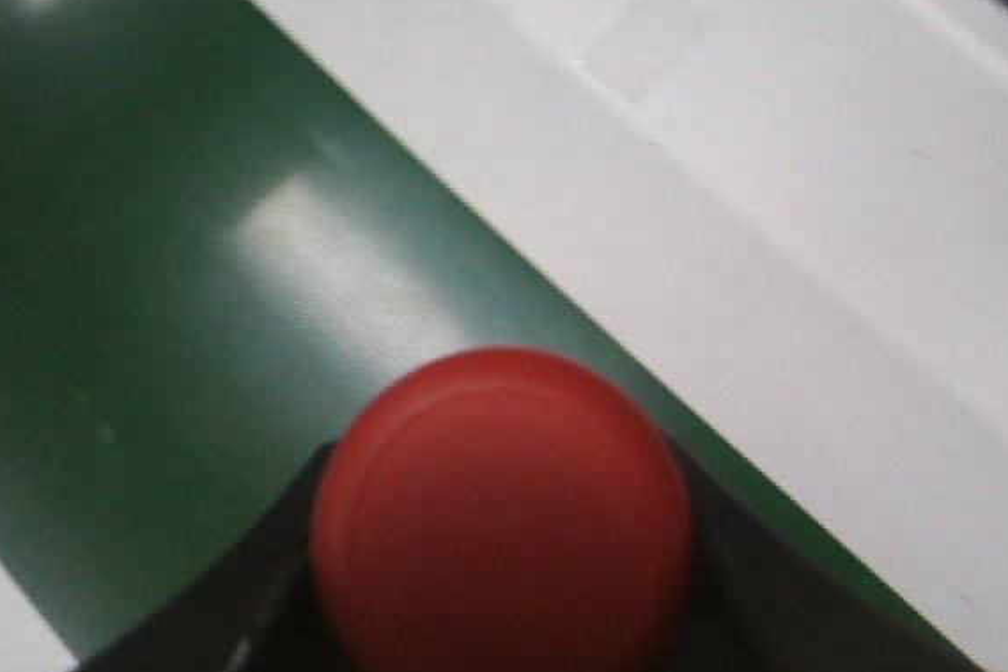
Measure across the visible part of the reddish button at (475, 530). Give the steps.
Real size ≈ 3.7 cm
Endpoints: (314, 530), (691, 530)
Size in the image = 691 − 314 = 377 px
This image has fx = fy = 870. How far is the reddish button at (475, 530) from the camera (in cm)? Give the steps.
Distance = focal length × real size ÷ size in the image = 870 × 3.7 ÷ 377 = 8.5 cm
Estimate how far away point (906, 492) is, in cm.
27.7
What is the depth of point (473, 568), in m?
0.08
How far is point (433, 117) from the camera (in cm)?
31.9
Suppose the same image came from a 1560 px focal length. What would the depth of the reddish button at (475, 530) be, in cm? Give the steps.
Distance = focal length × real size ÷ size in the image = 1560 × 3.7 ÷ 377 = 15.3 cm
